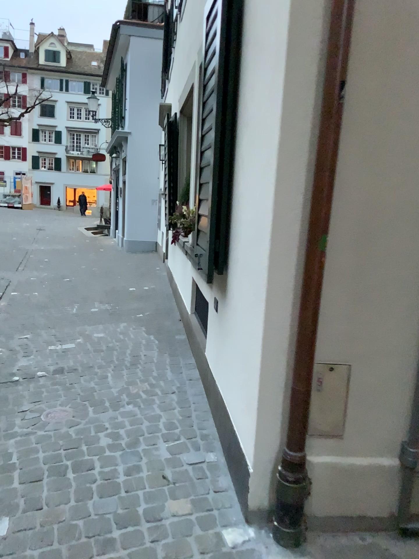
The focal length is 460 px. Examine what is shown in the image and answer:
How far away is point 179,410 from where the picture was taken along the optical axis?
2799mm

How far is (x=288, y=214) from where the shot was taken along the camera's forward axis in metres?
1.62

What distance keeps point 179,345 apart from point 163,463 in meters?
1.76

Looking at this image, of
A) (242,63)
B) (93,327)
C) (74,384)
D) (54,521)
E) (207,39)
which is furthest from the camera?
(93,327)

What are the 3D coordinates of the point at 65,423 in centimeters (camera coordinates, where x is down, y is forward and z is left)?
(84, 260, 81)

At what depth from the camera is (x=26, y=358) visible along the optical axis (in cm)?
366

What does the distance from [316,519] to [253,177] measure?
1411 mm

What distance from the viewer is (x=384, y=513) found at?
1824 mm

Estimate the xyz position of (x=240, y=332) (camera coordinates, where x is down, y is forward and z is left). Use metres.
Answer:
(0.27, 2.10, -0.14)

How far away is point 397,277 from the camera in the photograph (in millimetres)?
1676

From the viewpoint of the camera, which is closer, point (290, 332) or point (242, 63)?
point (290, 332)

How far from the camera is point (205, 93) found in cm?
239

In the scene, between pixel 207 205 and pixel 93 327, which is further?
pixel 93 327

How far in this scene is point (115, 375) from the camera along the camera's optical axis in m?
3.30

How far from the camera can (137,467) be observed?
220cm

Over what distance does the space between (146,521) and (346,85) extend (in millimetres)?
1790

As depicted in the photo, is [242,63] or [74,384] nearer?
[242,63]

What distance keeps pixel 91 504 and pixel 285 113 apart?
172 centimetres

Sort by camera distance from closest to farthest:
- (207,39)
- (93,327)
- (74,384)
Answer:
1. (207,39)
2. (74,384)
3. (93,327)

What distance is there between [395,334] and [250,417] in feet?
2.17

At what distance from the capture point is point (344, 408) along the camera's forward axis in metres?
1.75

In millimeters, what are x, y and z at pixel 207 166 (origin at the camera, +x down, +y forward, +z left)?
(-573, 2467, 7)

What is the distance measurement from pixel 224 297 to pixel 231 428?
2.24 feet
